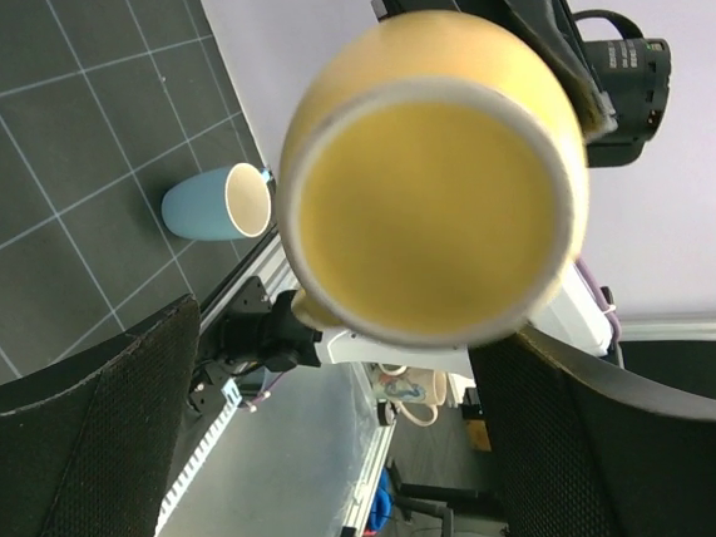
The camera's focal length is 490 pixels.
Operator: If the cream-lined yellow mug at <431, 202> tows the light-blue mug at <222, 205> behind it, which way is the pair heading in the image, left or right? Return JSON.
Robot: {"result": "right"}
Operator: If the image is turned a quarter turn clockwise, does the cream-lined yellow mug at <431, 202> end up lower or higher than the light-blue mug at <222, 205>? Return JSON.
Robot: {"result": "lower"}
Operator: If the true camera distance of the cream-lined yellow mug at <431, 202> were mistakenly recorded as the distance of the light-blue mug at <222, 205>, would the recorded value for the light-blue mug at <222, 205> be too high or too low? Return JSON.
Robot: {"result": "too low"}
